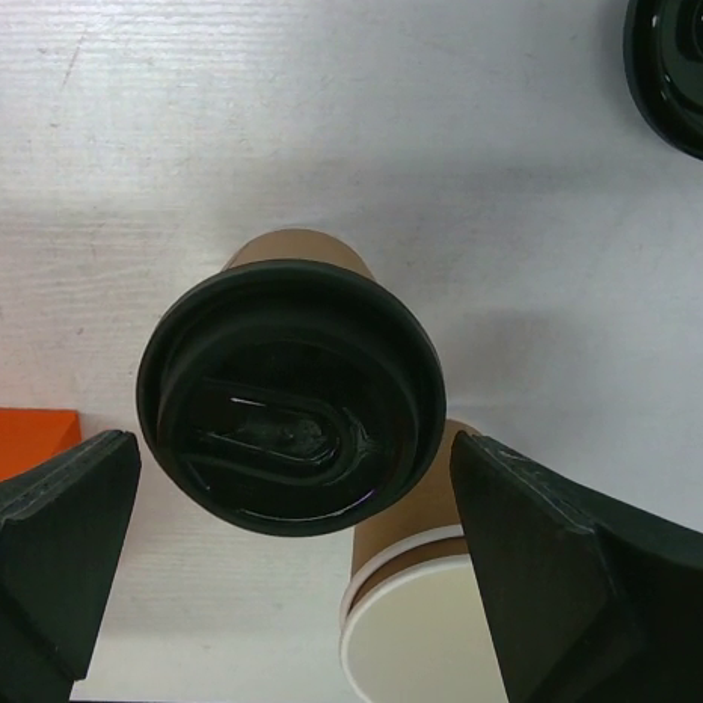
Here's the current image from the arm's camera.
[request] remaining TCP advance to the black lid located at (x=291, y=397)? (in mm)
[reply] Around 7 mm forward.
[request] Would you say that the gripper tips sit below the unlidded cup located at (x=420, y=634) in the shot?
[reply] No.
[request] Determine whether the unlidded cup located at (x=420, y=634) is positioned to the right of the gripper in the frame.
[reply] yes
